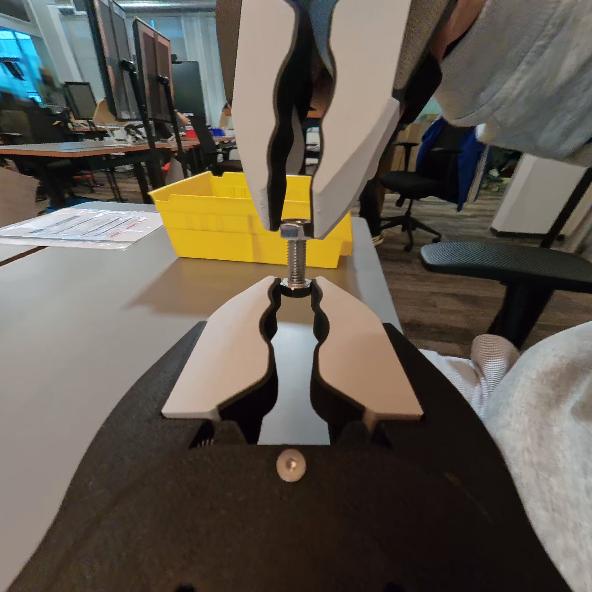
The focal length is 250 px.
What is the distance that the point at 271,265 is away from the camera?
0.401 m

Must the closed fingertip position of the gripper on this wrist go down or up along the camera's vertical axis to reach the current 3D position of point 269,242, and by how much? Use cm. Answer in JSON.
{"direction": "up", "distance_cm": 7.1}

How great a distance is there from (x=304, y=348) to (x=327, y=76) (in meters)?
0.210

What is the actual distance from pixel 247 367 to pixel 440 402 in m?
0.054

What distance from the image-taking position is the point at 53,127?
294.2 cm

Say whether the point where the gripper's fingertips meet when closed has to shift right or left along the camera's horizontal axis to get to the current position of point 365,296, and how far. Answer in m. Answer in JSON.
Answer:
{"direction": "right", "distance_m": 0.095}

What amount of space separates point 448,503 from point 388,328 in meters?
0.053

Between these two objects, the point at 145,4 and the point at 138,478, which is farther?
the point at 145,4

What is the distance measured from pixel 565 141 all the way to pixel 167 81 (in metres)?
1.479

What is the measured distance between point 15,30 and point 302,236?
9032 mm

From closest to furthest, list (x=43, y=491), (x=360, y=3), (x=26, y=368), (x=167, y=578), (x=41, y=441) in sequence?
1. (x=167, y=578)
2. (x=360, y=3)
3. (x=43, y=491)
4. (x=41, y=441)
5. (x=26, y=368)

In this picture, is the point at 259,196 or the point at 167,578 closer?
the point at 167,578

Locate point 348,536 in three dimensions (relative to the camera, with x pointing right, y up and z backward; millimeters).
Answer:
(9, -40, -41)

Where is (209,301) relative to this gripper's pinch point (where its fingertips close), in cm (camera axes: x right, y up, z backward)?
(-10.9, -1.6, -17.4)

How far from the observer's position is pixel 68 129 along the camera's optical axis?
3.209 meters

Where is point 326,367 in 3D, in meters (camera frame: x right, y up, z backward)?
(0.009, -0.022, -0.076)

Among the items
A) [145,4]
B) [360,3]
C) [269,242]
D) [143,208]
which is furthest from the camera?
[145,4]

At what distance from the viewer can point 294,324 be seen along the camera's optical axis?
28.5cm

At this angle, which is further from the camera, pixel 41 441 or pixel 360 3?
pixel 41 441

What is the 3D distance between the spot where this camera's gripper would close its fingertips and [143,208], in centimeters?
67.3

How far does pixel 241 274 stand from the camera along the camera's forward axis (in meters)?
0.376

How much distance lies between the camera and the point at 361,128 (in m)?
0.091

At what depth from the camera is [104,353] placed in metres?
0.242

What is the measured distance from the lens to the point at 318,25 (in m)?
0.105

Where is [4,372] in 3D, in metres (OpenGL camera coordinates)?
(-0.259, -0.068, -0.221)

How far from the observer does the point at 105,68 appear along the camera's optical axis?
0.767m

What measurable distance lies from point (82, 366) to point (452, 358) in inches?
17.59
